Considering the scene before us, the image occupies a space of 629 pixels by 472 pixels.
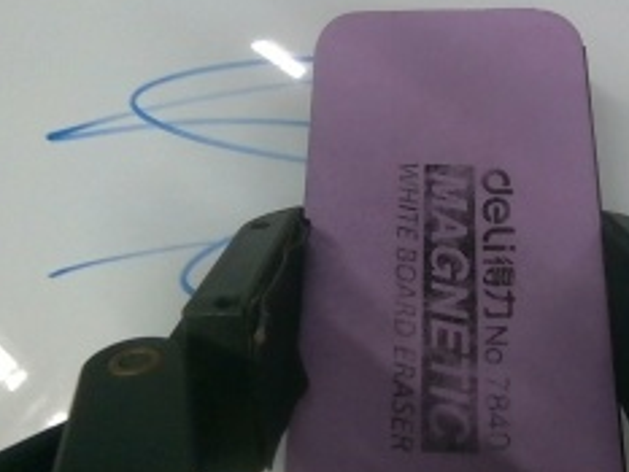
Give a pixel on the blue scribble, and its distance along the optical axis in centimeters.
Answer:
(166, 128), 14.3 centimeters

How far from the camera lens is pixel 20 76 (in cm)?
15.4

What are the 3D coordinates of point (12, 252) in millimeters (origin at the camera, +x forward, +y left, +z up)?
(140, 66, -4)

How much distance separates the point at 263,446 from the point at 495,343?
3.4 centimetres

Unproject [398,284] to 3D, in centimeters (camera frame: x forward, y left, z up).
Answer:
(8.6, -1.2, -0.7)

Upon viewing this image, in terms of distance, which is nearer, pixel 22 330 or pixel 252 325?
pixel 252 325

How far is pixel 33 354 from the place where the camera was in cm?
13.2

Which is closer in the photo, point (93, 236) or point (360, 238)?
point (360, 238)

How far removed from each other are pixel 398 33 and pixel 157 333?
7.8 cm

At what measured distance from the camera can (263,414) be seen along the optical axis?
74mm

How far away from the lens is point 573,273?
81mm

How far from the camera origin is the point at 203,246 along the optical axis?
5.22 inches

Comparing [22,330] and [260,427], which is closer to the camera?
[260,427]

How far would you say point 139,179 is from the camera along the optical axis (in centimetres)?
14.0

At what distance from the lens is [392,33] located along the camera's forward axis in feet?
0.308

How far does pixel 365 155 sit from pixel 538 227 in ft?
0.093

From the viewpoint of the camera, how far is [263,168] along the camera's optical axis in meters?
0.136

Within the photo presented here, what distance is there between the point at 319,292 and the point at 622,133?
0.085 m
